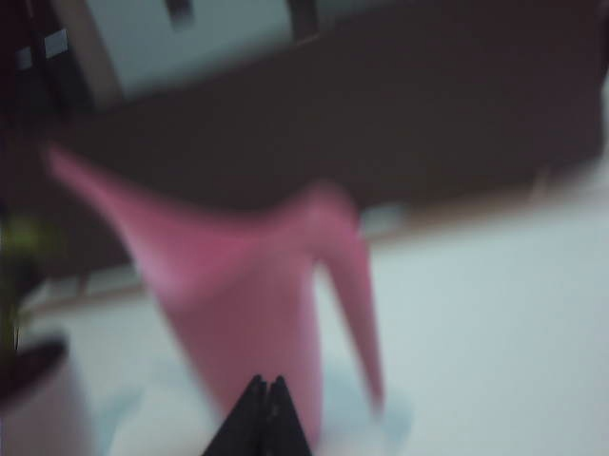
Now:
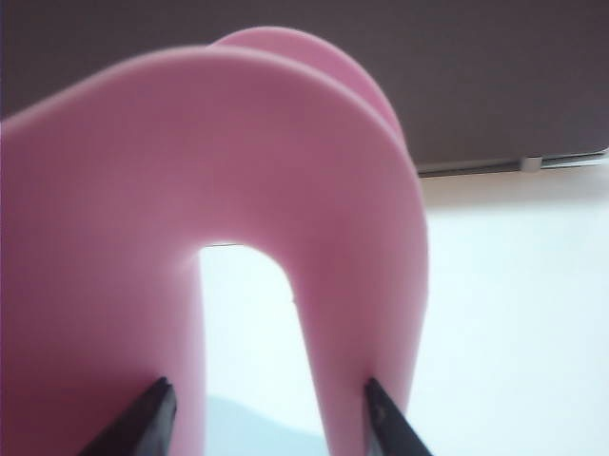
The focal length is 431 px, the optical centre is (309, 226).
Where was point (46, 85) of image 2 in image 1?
[202, 185]
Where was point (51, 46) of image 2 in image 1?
[205, 162]
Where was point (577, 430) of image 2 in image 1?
[509, 332]
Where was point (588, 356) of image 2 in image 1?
[529, 299]
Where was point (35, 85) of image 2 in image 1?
[196, 186]
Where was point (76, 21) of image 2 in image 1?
[218, 146]
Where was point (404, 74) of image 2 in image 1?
[424, 141]
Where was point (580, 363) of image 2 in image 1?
[523, 303]
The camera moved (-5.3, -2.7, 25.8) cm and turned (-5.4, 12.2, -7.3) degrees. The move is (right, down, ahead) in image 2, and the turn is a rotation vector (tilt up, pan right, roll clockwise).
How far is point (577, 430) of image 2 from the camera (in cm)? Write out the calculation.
Match in image 1: (509, 332)
Lens distortion: small
Corrected for the turn = (509, 332) rotated by (5.4, -12.2, 7.3) degrees = (393, 301)
Parallax in x = 393 − 577 = -184 px
Pixels from centre = 393 − 309 = 84 px
Depth = (focal length × move right − pixels from centre × move ahead) ÷ parallax = (431 × (-5.3) − 84 × 25.8) ÷ (-184) = (-2284.3 − 2167.2) ÷ (-184) = -4451.5 ÷ (-184) = 24.2 cm
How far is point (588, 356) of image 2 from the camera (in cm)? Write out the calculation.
Match in image 1: (529, 299)
Lens distortion: small
Corrected for the turn = (529, 299) rotated by (5.4, -12.2, 7.3) degrees = (414, 273)
Parallax in x = 414 − 588 = -174 px
Pixels from centre = 414 − 309 = 105 px
Depth = (focal length × move right − pixels from centre × move ahead) ÷ parallax = (431 × (-5.3) − 105 × 25.8) ÷ (-174) = (-2284.3 − 2709) ÷ (-174) = -4993.3 ÷ (-174) = 28.7 cm
